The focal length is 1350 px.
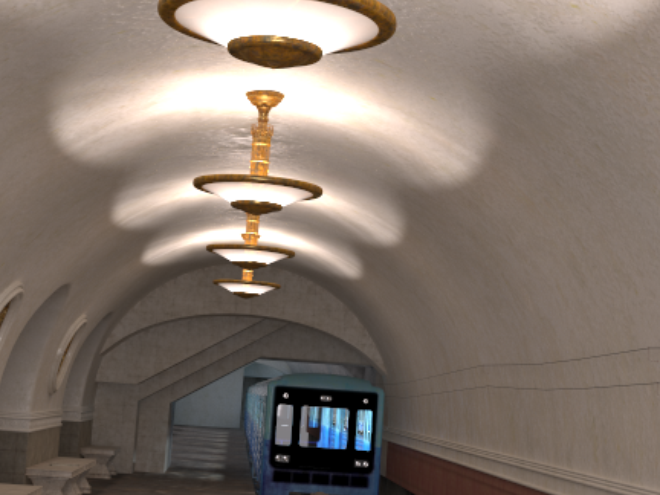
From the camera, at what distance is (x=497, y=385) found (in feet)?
48.2

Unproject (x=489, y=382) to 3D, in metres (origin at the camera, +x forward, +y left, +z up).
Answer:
(15.09, -1.77, -1.49)

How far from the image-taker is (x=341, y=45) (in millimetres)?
5690

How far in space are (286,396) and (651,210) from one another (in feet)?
57.1

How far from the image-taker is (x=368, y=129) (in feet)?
36.3

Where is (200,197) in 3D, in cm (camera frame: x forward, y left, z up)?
(1596, 152, 59)

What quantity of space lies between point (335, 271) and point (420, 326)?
324 centimetres

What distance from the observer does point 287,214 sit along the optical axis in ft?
57.2

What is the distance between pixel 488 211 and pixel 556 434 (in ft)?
7.58

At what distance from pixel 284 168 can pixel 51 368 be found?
260 inches

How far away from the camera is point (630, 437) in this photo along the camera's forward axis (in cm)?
994

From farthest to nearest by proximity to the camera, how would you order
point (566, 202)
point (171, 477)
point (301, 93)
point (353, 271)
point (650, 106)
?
1. point (171, 477)
2. point (353, 271)
3. point (301, 93)
4. point (566, 202)
5. point (650, 106)

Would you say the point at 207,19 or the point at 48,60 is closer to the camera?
the point at 207,19

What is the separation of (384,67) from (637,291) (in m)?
2.24

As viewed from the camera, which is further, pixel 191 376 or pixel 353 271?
pixel 191 376

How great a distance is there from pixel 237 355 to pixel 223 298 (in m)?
2.65

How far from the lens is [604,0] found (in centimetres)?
628

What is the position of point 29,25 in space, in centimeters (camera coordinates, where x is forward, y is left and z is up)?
(745, 166, 123)

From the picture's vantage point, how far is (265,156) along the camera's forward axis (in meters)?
10.4

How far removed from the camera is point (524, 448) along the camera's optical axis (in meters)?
13.6

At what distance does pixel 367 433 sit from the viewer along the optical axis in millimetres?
24917

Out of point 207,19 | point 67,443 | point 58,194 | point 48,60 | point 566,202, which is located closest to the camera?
point 207,19
